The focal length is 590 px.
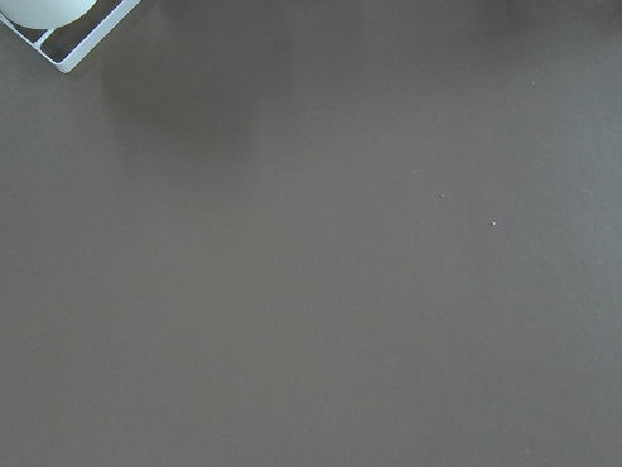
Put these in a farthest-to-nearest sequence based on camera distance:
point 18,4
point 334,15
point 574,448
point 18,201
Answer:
point 334,15
point 18,201
point 574,448
point 18,4

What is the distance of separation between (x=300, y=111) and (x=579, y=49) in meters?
0.222

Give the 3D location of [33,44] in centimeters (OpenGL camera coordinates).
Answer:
(-20.6, 14.0, -43.7)

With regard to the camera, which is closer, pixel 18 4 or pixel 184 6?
pixel 18 4

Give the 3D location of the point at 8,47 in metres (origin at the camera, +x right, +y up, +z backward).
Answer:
(-0.228, 0.140, -0.444)

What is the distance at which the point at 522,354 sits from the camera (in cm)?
40.8

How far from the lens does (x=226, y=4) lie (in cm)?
45.3

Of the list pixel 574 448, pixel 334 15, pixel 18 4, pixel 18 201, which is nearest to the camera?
pixel 18 4

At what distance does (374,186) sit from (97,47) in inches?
9.20

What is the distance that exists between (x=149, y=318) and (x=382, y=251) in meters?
0.170

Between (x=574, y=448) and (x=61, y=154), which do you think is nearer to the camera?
(x=574, y=448)

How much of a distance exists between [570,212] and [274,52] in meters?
0.251

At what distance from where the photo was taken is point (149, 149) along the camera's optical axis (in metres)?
0.432

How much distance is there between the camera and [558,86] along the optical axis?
17.45 inches

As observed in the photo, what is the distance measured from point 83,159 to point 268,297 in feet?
0.551

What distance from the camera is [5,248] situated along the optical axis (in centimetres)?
41.8

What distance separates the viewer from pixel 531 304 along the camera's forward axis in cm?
41.4

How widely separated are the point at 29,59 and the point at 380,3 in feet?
0.885

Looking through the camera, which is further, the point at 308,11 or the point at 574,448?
the point at 308,11

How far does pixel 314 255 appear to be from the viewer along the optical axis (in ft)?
1.376

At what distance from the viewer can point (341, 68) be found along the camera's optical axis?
44.4cm

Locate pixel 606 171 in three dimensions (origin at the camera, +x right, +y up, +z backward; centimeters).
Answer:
(22.0, 4.7, -43.2)

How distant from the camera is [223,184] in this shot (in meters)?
0.428
